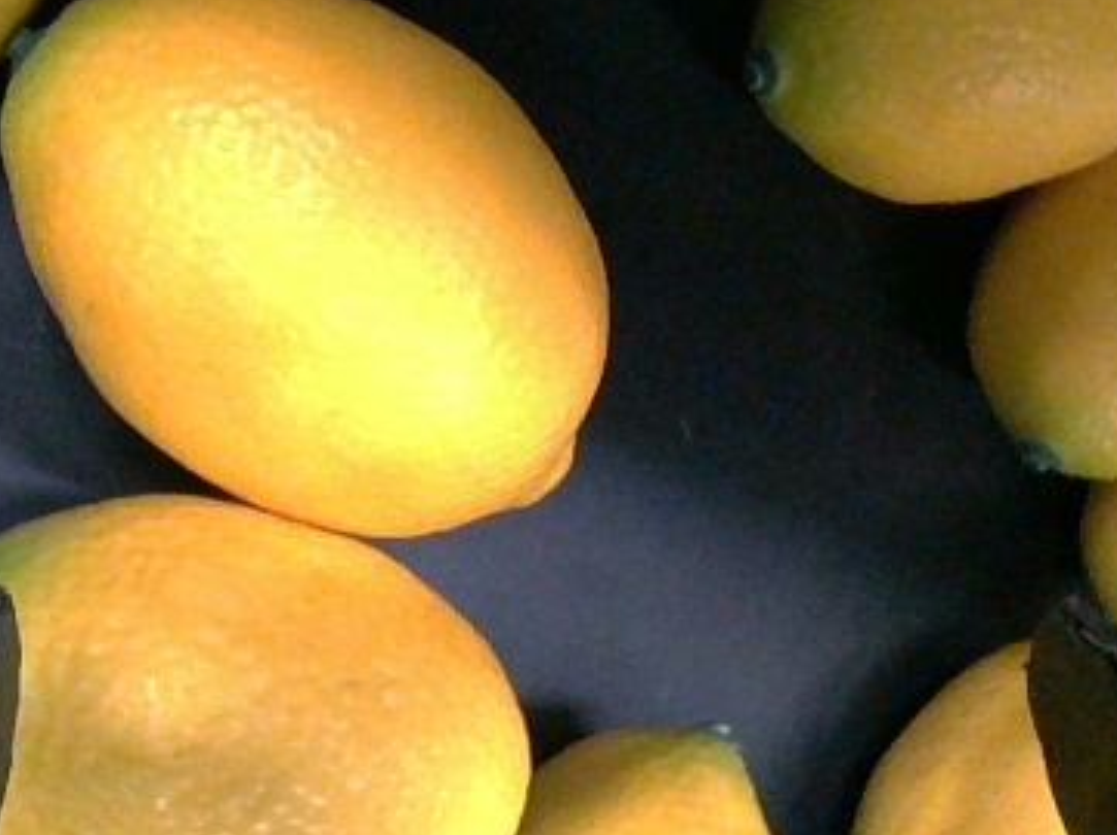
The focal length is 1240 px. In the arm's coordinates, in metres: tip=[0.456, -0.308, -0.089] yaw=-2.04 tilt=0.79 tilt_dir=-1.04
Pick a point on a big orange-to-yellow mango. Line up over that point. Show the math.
Big orange-to-yellow mango: at (301, 255)
Going straight down, the gripper lands at: (275, 593)
Error right in the image ≈ -0.003 m
Error up in the image ≈ 0.038 m
Image right, in the arm's axes = (cos(yaw), sin(yaw)) = (cos(-2.04), sin(-2.04)) = (-0.452, -0.892)
Image up, in the arm's axes = (-sin(yaw), cos(yaw)) = (0.892, -0.452)
Move = error right * image right + error up * image up = -0.003 * (-0.452, -0.892) + 0.038 * (0.892, -0.452) = (0.035, -0.015) m
New position = tip + move = (0.456, -0.308) + (0.035, -0.015) = (0.491, -0.323) m
Distance to move = sqrt(0.035^2 + (-0.015)^2) = 0.038 m
Lined up already (within 0.02 m)? 0.038 >= 0.02, so no
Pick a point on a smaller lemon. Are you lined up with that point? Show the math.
Smaller lemon: at (994, 10)
Going straight down, the gripper lands at: (275, 593)
Error right in the image ≈ 0.107 m
Error up in the image ≈ 0.088 m
Image right, in the arm's axes = (cos(yaw), sin(yaw)) = (cos(-2.04), sin(-2.04)) = (-0.452, -0.892)
Image up, in the arm's axes = (-sin(yaw), cos(yaw)) = (0.892, -0.452)
Move = error right * image right + error up * image up = 0.107 * (-0.452, -0.892) + 0.088 * (0.892, -0.452) = (0.030, -0.135) m
New position = tip + move = (0.456, -0.308) + (0.030, -0.135) = (0.486, -0.443) m
Distance to move = sqrt(0.030^2 + (-0.135)^2) = 0.138 m
Lined up (within 0.02 m)? 0.138 >= 0.02, so no
